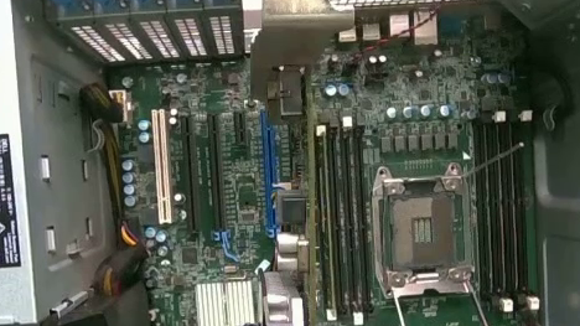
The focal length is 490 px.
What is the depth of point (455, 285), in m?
0.373
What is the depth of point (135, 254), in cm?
32.5
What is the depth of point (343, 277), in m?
0.378
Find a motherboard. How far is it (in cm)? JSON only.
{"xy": [421, 133], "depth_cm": 37.7}
